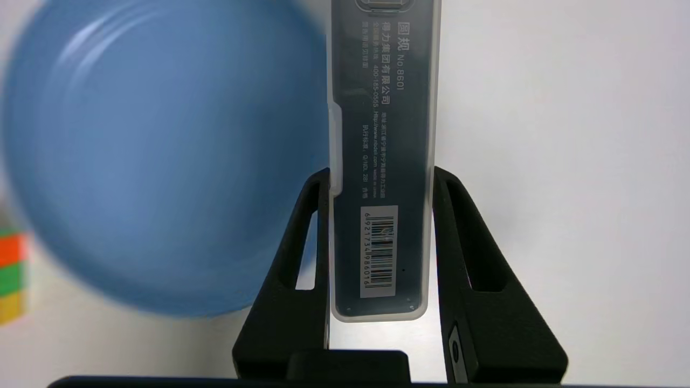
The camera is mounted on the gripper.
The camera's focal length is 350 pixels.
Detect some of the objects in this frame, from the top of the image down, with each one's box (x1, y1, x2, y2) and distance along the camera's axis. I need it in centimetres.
- blue plate: [2, 0, 328, 316], 21.7 cm
- multicolored block: [0, 231, 25, 324], 21.4 cm

